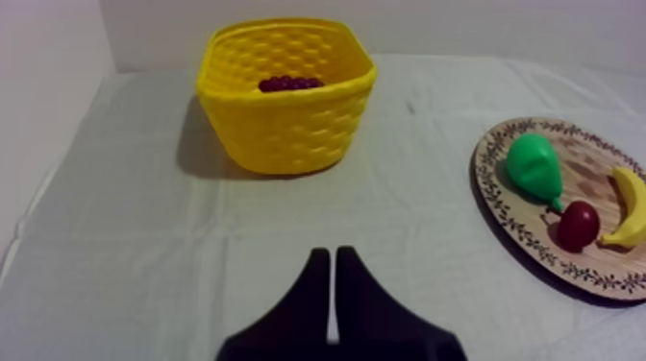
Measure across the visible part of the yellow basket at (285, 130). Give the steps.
Real size ~ 17.2 cm
Edge pixels: (198, 96), (367, 96)
Size in pixels = 367 - 198 = 169 px
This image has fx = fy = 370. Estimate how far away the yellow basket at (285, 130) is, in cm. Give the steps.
Distance = focal length * real size / size in pixels = 370 * 17.2 / 169 = 37.7 cm
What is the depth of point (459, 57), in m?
0.690
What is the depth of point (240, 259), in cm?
34.0
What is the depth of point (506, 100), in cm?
56.8
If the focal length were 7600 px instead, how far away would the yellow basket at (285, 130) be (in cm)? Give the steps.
Distance = focal length * real size / size in pixels = 7600 * 17.2 / 169 = 773.5 cm
